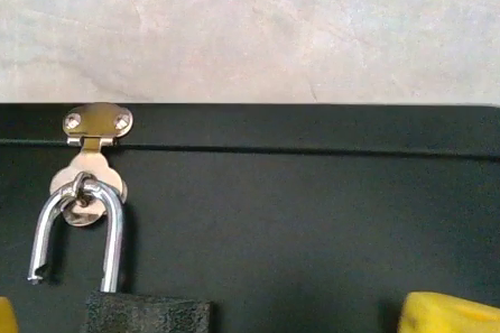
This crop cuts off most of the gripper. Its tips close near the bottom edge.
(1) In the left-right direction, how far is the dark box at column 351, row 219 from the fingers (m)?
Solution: 0.038 m right
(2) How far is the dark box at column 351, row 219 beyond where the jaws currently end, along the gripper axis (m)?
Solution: approx. 0.028 m
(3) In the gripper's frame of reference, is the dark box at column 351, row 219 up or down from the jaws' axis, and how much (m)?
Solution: 0.006 m up
